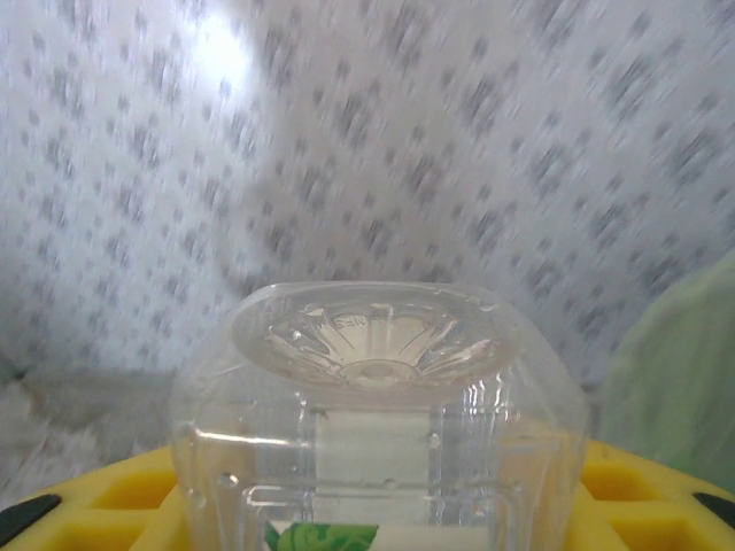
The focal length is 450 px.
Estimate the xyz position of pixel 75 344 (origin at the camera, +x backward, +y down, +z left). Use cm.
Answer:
(-73.0, 11.3, 48.2)

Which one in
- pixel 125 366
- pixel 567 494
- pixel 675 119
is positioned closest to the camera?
pixel 567 494

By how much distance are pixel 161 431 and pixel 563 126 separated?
0.623 meters

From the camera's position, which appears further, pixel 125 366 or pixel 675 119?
pixel 125 366

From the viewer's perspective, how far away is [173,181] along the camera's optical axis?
0.494 metres

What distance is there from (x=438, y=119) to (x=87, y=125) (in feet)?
1.200

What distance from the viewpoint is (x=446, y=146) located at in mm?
414

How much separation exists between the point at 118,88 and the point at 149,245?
192 millimetres

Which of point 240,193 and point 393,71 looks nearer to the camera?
point 393,71

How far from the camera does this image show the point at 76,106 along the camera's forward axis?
1.500 feet

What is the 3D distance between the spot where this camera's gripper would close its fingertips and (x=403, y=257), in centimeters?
41.4

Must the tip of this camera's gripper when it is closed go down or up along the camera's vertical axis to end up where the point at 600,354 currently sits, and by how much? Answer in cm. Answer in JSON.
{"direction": "down", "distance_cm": 5.9}

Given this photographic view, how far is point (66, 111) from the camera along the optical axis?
464mm

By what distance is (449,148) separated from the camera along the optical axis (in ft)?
1.362

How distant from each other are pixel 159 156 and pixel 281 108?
6.16 inches

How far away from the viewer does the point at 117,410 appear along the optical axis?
0.671m

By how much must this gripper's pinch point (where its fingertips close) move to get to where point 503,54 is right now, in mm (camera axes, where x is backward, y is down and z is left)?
(-265, -214, -107)

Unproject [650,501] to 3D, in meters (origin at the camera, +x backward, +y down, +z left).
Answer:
(-0.061, 0.031, -0.039)

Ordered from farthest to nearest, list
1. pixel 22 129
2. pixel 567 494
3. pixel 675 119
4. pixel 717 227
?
pixel 22 129
pixel 717 227
pixel 675 119
pixel 567 494

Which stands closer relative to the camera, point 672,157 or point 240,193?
point 672,157

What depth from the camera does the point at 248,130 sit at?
43.9cm

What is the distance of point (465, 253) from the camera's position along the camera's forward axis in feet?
1.583

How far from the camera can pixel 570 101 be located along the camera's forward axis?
371 millimetres

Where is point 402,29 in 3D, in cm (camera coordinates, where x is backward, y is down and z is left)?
(-36.1, -20.0, -2.7)

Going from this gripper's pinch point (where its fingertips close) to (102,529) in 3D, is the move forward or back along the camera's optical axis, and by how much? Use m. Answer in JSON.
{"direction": "back", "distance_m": 0.036}

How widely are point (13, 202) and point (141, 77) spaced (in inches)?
11.12

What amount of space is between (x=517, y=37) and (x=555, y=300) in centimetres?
27.8
